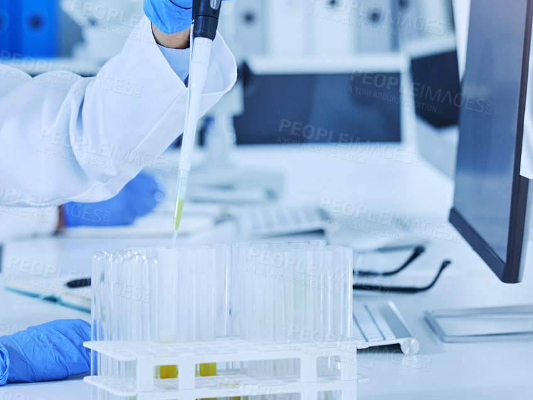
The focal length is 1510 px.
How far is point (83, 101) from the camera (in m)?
1.636
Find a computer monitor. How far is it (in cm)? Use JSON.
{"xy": [495, 113], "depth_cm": 154.8}
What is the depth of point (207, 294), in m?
1.323
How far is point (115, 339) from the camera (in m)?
1.322
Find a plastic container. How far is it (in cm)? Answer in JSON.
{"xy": [222, 335], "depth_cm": 133.1}
